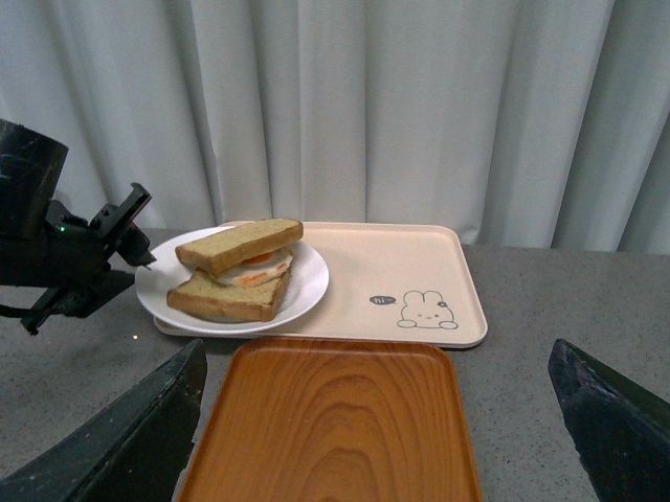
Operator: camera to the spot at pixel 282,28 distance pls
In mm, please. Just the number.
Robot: 533
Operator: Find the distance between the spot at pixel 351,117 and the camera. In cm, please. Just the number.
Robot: 56.6
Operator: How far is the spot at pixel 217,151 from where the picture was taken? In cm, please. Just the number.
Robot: 59.8
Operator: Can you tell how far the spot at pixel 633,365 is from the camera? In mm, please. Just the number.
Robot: 421
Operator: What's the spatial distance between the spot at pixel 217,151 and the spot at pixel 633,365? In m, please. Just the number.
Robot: 0.570
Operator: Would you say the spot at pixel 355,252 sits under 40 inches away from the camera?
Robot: yes
